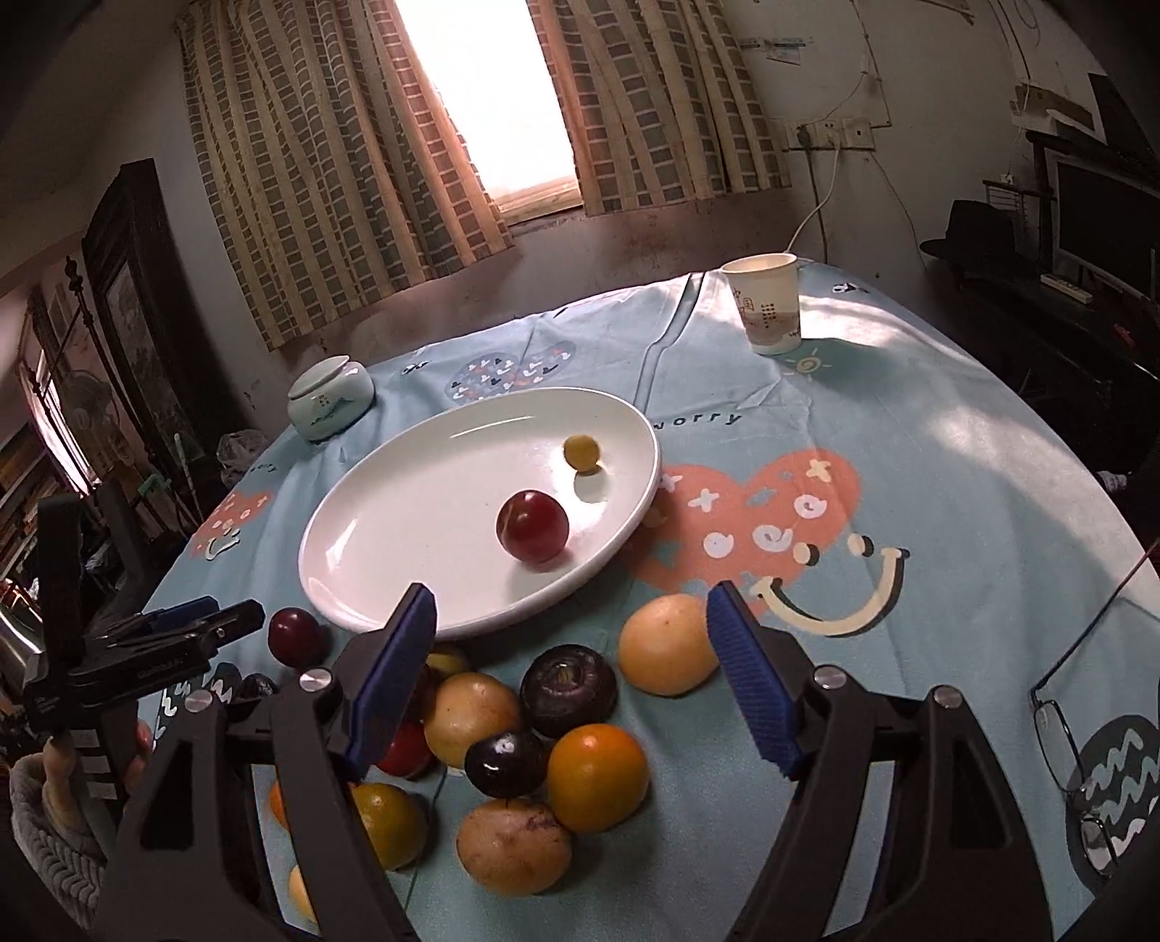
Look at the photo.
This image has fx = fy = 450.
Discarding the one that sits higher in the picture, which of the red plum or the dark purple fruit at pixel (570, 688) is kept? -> the dark purple fruit
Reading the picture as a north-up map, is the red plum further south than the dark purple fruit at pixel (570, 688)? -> no
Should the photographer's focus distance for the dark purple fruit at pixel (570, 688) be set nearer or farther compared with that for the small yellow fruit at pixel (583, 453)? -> nearer
